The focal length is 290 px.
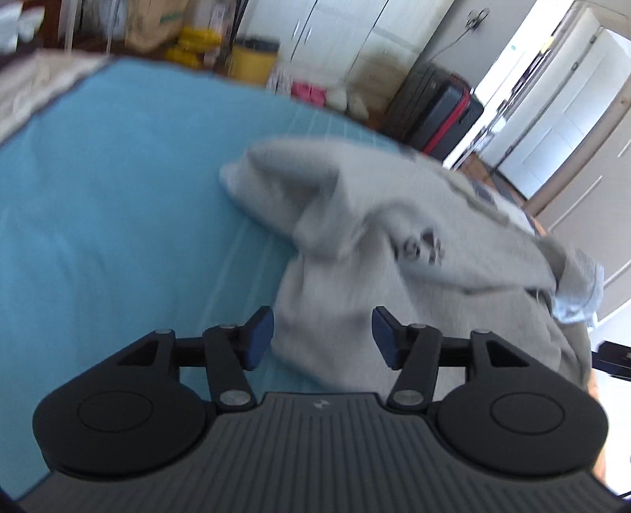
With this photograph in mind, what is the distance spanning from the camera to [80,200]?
176mm

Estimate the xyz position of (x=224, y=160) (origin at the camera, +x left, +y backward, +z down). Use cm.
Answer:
(8.9, -26.1, -7.9)

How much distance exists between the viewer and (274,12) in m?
1.18

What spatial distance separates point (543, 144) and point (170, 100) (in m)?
2.83

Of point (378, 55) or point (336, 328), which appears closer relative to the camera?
point (336, 328)

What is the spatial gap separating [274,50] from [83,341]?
1391 millimetres

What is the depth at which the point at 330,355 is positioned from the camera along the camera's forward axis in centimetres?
14.9

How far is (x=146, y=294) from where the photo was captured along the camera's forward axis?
0.16 m

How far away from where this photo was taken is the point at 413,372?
0.238 ft

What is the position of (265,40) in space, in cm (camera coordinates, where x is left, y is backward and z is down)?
(25.0, -112.4, -95.7)

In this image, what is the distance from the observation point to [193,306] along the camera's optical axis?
0.17 m

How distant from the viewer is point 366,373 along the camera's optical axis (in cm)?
14.5

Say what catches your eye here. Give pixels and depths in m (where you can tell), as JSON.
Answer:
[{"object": "bed", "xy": [118, 197], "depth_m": 0.192}, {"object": "crumpled grey hoodie", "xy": [394, 245]}]

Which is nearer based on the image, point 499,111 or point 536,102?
point 499,111

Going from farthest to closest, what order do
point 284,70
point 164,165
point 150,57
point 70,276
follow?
point 284,70, point 150,57, point 164,165, point 70,276

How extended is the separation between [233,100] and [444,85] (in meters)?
0.85

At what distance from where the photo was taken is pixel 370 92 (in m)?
1.64

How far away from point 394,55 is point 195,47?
1.13 metres
